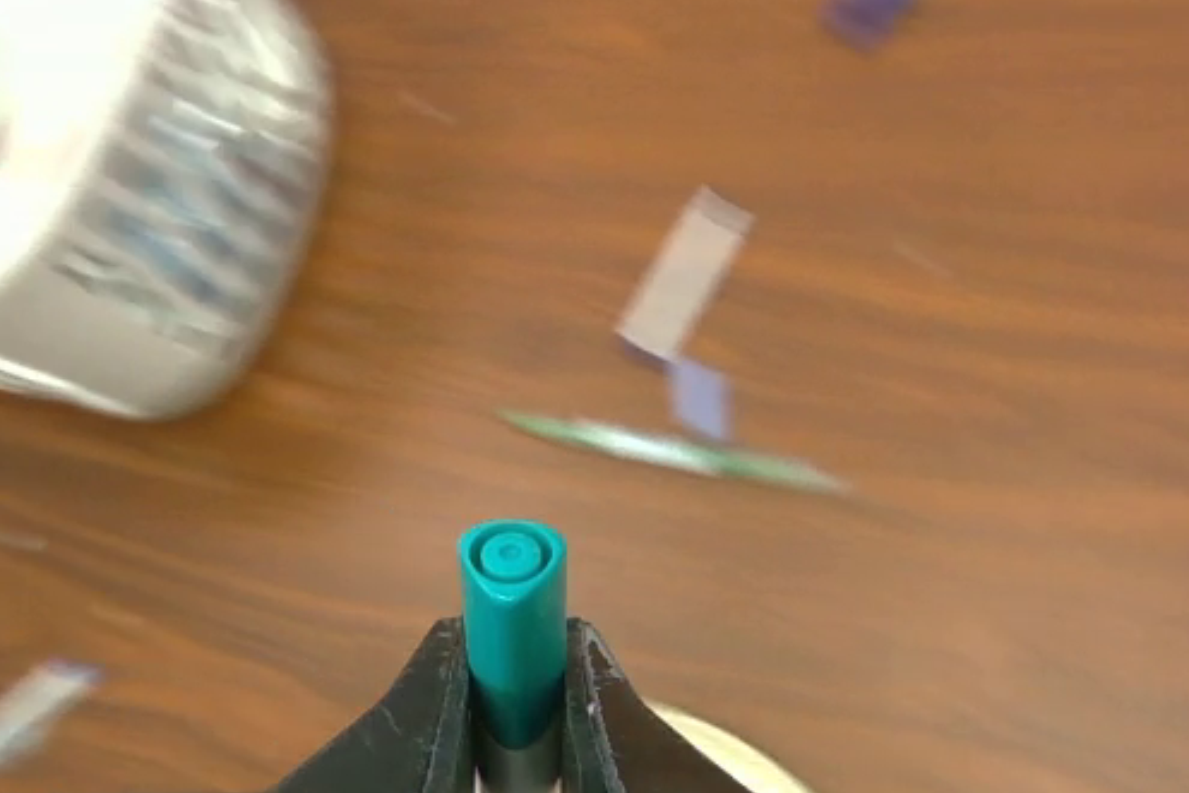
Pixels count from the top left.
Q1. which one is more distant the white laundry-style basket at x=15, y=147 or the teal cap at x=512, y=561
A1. The white laundry-style basket

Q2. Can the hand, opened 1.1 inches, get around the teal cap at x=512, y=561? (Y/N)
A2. Y

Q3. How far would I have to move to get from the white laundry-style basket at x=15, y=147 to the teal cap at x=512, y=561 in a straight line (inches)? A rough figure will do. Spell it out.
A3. Twenty-two inches

